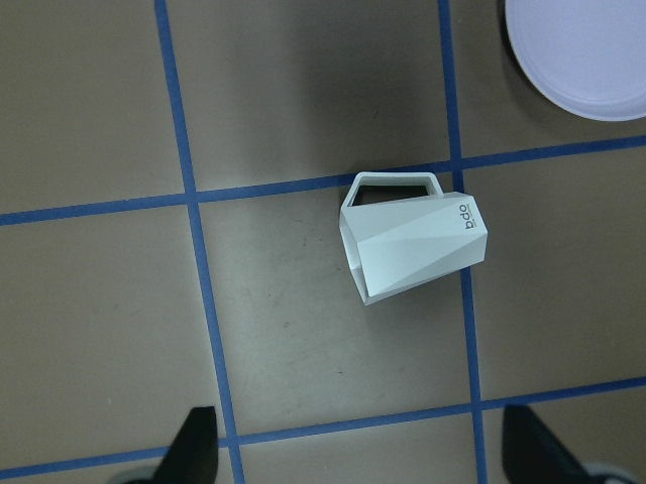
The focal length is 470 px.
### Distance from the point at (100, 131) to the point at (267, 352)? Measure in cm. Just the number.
24.7

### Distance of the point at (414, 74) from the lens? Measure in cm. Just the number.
40.9

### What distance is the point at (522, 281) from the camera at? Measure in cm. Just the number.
44.5

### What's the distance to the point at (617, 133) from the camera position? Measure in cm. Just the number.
42.7

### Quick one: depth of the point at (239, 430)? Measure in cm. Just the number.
45.3

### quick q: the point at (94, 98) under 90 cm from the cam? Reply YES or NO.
YES.

